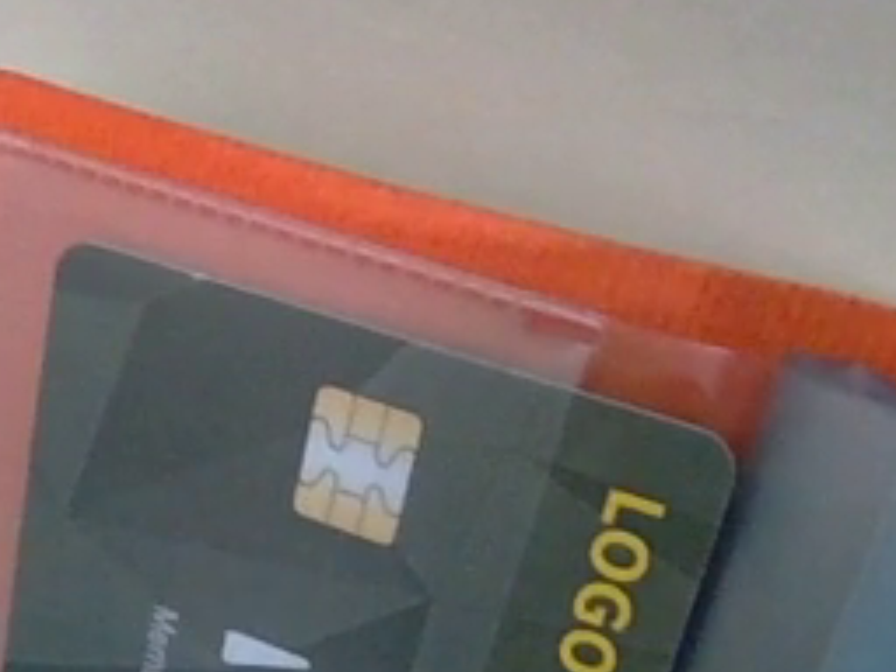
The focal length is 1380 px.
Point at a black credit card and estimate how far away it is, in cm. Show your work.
Position in the image: (362, 579)
Edge pixels: (17, 583), (666, 668)
Size in pixels = sqrt((666 - 17)^2 + (668 - 583)^2) = 655 px
Real size: about 5.6 cm
Distance = focal length * real size / size in pixels = 1380 * 5.6 / 655 = 11.8 cm
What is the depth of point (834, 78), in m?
0.095
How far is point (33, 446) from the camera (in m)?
0.121
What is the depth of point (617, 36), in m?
0.104
